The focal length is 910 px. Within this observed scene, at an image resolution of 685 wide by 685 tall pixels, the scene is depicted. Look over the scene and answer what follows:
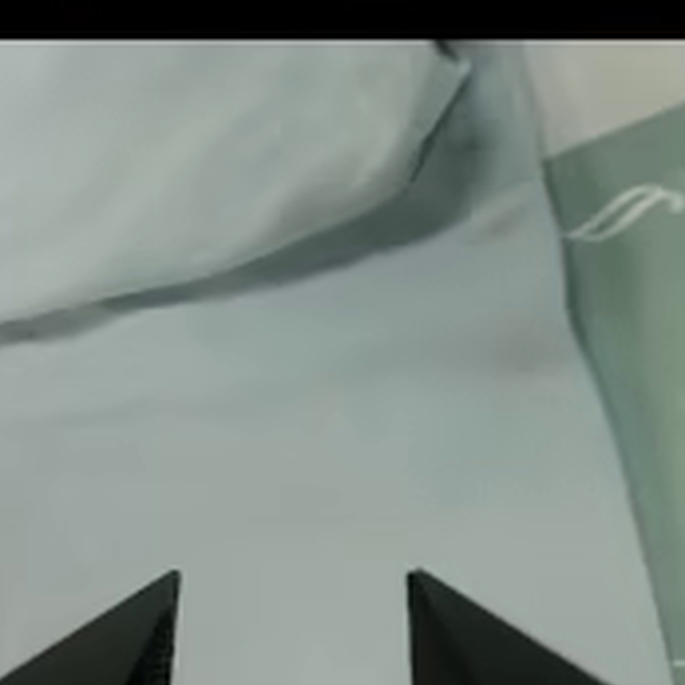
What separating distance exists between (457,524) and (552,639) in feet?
0.138

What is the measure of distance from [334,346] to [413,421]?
0.113ft

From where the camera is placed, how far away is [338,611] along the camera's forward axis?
11.85 inches

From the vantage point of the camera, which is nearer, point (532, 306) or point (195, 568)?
point (532, 306)

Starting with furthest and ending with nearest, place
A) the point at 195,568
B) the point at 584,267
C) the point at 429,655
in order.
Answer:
the point at 195,568, the point at 584,267, the point at 429,655

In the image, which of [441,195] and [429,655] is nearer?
[429,655]

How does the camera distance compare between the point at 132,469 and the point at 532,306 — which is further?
the point at 132,469

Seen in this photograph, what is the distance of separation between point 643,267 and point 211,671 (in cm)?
22.4

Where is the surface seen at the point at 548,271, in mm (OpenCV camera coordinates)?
(53, -18, 242)

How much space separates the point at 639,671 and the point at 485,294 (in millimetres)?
111

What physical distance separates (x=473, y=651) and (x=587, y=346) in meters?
0.112

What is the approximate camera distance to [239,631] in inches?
13.01

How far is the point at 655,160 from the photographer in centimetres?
22.4

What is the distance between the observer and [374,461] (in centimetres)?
28.2

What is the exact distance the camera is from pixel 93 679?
13.2cm

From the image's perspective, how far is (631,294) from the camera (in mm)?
232

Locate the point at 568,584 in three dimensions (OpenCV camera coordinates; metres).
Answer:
(0.063, 0.068, 0.254)

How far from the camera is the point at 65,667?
0.443ft

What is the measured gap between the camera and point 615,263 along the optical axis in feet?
0.764

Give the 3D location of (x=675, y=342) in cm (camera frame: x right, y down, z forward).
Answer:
(8.1, 0.0, 22.9)

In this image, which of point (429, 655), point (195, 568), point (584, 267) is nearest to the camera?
point (429, 655)

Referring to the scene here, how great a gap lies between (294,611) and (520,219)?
0.515 feet

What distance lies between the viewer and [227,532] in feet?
1.065
